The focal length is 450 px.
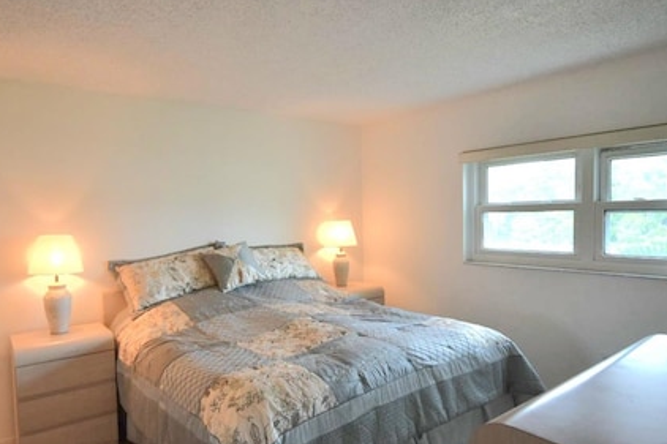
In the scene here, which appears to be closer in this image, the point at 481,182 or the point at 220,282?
the point at 220,282

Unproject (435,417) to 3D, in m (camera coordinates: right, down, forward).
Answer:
(0.45, 0.88, 2.03)

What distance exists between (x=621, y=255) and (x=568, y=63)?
49.0 inches

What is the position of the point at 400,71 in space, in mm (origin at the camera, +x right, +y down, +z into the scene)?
(397, -919, 2869)

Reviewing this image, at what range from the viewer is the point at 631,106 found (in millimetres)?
2908

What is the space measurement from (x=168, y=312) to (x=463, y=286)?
2301mm

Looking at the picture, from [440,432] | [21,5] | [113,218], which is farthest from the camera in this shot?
[113,218]

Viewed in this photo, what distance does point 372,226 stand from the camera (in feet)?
14.4

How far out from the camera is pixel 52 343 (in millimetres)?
2279

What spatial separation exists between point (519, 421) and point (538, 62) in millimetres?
2585

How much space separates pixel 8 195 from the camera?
2531mm

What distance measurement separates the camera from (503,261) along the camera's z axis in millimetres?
3587

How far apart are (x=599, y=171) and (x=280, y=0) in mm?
2383

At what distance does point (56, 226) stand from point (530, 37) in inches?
116

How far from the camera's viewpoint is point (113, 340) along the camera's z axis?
8.08ft

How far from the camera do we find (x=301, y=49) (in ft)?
7.88

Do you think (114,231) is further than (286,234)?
No

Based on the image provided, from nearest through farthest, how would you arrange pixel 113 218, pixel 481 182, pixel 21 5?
pixel 21 5 < pixel 113 218 < pixel 481 182

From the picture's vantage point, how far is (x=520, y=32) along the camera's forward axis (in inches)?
93.3

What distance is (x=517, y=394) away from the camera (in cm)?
245

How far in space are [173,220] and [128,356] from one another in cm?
117

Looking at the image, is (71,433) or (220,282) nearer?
(71,433)

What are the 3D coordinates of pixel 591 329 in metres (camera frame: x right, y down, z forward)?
(1.64, 0.70, 3.05)
